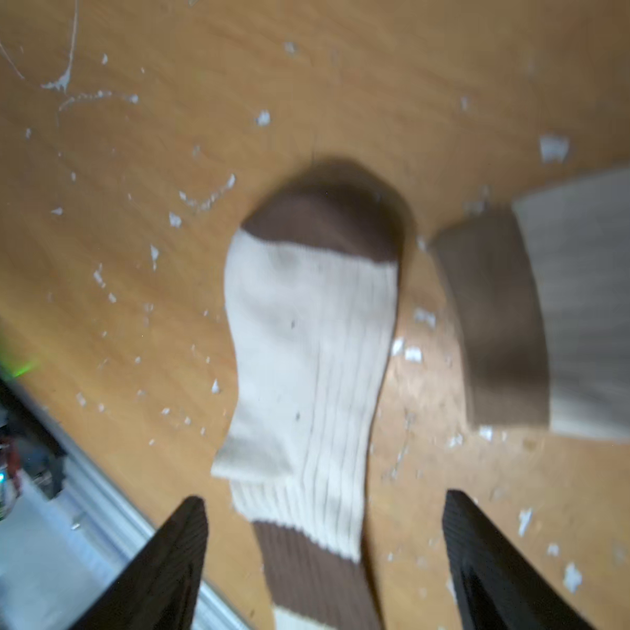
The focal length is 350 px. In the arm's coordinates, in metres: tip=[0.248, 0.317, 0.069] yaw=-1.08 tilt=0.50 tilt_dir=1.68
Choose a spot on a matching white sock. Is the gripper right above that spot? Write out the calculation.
Matching white sock: at (623, 338)
Spot straight below the gripper: (385, 401)
Offset right in the image ≈ 0.072 m
Offset up in the image ≈ 0.039 m
Image right, in the arm's axes = (cos(yaw), sin(yaw)) = (cos(-1.08), sin(-1.08)) = (0.471, -0.882)
Image up, in the arm's axes = (-sin(yaw), cos(yaw)) = (0.882, 0.471)
Move = offset right · image right + offset up · image up = 0.072 · (0.471, -0.882) + 0.039 · (0.882, 0.471) = (0.068, -0.045) m
Target = tip + move = (0.248, 0.317) + (0.068, -0.045) = (0.316, 0.272) m
Distance to move = √(0.068² + (-0.045)²) = 0.082 m
Lined up (within 0.02 m)? 0.082 ≥ 0.02, so no
